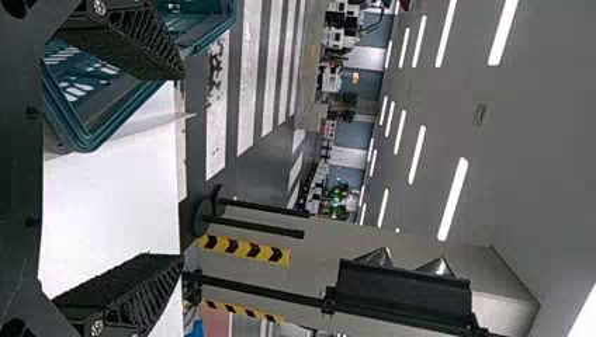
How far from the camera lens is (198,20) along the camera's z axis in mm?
385

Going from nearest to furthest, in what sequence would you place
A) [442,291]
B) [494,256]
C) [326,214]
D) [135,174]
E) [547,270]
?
[135,174], [442,291], [547,270], [494,256], [326,214]

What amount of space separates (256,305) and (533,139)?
2810 millimetres

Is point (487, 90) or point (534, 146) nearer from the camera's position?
point (534, 146)

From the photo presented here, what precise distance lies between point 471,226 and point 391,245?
50.09 inches

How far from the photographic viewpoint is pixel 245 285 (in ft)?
5.614

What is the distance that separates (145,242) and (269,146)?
4.178m

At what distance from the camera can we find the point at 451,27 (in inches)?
211.32

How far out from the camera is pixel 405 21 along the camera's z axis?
34.024 feet

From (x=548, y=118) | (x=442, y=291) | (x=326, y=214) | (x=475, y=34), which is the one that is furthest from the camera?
(x=326, y=214)

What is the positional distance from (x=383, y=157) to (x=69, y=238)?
10.520 metres

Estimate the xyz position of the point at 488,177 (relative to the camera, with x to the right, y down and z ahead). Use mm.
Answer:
(2046, 114, 3255)

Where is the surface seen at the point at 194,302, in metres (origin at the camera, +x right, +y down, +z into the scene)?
(-0.865, 1.136, 2.535)

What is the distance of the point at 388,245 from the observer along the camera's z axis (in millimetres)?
2827

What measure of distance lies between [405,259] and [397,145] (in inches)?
248.19

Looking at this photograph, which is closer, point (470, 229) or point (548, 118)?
point (548, 118)

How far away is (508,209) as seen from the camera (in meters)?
2.819

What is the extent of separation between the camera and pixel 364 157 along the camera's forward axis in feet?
47.348

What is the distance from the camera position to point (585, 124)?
2.085 meters

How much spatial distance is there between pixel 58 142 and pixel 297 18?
5622 mm

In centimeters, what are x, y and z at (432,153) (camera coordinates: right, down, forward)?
(236.0, -23.6, 535.3)

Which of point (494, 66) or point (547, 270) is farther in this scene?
point (494, 66)

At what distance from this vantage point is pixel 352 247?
272.5cm
